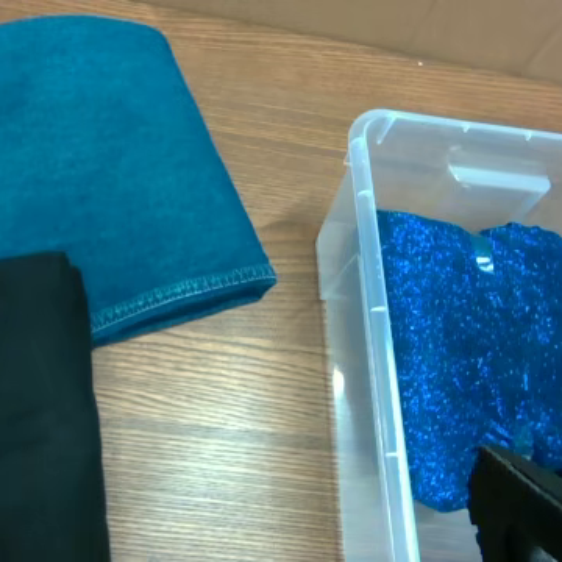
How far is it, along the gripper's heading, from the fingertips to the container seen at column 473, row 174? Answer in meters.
It's 0.321 m.
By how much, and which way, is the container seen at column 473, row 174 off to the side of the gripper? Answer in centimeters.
Should be 19.5 cm right.
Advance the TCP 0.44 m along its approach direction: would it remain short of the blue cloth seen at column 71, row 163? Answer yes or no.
no
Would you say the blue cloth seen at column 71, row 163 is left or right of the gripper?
Left.
